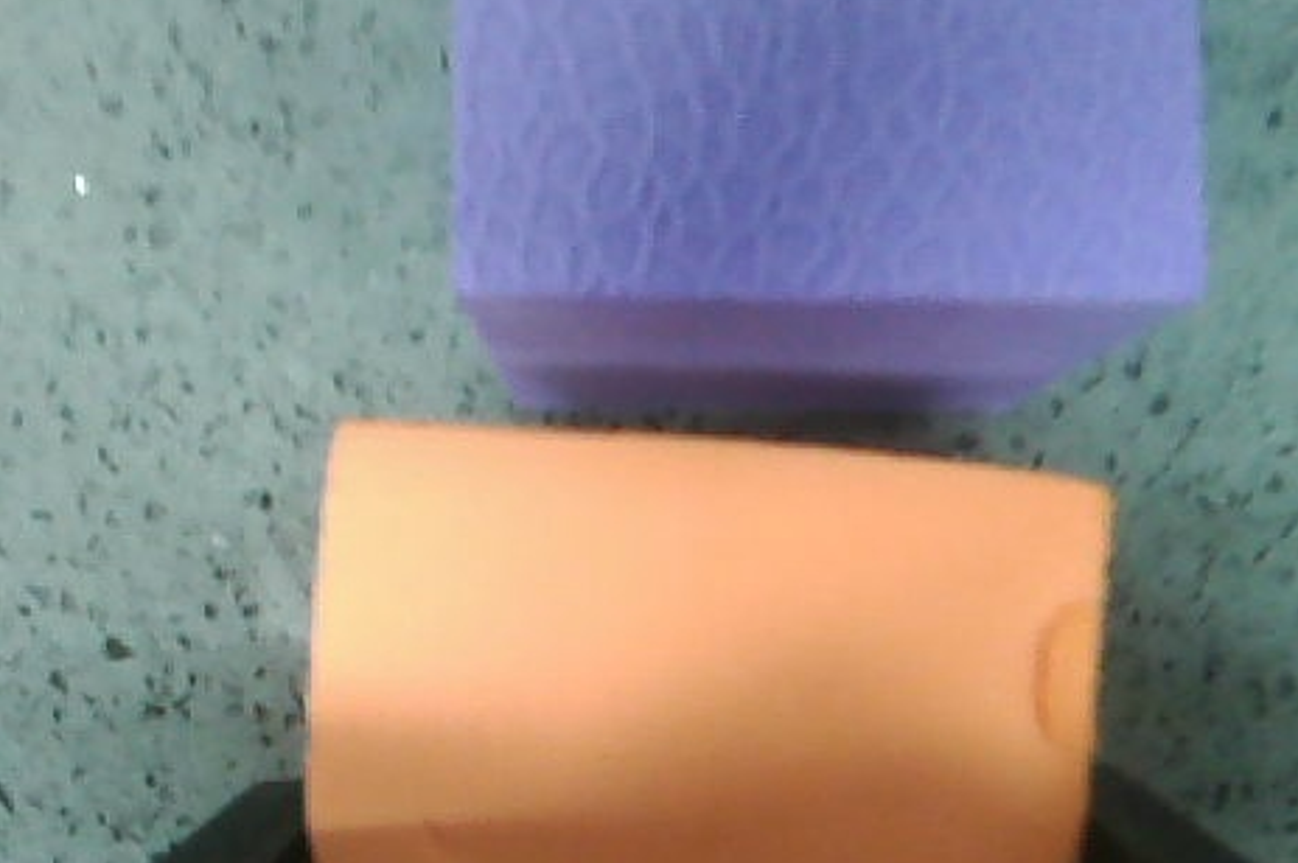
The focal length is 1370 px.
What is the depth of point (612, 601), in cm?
10.4
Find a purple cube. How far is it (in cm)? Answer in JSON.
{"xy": [777, 169], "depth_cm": 10.9}
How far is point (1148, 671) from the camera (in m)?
0.166
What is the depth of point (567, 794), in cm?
10.2
